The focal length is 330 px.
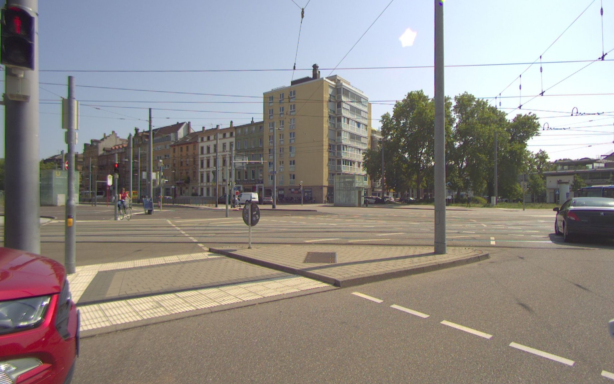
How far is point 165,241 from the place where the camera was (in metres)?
9.79

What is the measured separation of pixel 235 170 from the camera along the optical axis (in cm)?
7613

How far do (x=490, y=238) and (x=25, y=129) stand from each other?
1131 cm

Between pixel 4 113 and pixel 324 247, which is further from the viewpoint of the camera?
pixel 324 247

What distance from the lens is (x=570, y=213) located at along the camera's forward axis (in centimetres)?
996

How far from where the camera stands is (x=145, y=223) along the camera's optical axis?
599 inches

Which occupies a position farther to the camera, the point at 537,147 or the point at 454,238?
the point at 537,147

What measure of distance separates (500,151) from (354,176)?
33250 millimetres

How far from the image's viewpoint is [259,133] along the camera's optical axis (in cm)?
7124

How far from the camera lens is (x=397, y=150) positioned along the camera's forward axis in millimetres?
58269

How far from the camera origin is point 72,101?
628 centimetres

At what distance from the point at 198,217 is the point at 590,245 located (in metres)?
17.1

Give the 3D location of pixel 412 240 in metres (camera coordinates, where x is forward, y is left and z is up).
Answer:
(9.85, -3.17, -1.40)

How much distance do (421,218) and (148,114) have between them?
20.8 m

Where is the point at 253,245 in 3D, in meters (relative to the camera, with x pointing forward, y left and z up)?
(8.18, 1.34, -1.28)

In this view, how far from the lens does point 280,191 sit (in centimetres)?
6774

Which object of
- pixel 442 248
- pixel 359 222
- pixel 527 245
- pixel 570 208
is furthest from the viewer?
pixel 359 222

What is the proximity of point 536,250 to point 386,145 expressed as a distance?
53.9 m

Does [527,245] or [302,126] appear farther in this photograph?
[302,126]

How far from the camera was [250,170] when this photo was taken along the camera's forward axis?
73.5m

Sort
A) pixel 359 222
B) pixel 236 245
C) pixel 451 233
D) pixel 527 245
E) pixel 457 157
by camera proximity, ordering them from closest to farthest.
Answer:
1. pixel 236 245
2. pixel 527 245
3. pixel 451 233
4. pixel 359 222
5. pixel 457 157

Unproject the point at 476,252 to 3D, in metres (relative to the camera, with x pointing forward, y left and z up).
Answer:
(7.43, -3.83, -1.30)

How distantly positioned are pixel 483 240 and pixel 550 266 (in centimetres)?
320
